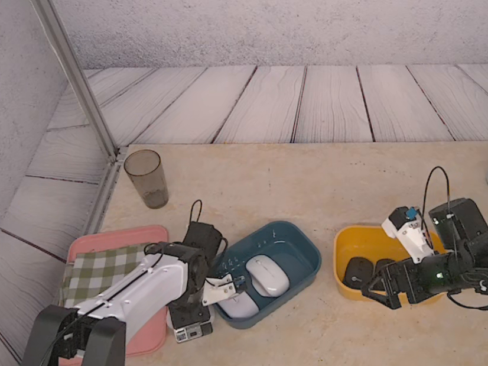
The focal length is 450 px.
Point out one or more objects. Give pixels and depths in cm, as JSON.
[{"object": "black mouse", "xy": [358, 271], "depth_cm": 96.0}, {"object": "brown translucent cup", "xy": [143, 167], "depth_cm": 102.5}]
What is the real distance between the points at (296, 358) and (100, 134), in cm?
78.3
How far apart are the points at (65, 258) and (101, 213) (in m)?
0.156
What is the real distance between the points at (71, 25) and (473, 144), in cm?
106.1
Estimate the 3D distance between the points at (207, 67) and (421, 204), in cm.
65.1
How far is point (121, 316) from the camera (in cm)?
48.9
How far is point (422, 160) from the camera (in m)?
1.212
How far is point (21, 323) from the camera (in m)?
0.877
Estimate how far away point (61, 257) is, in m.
1.016
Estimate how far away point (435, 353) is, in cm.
87.8
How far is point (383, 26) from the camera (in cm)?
101.0
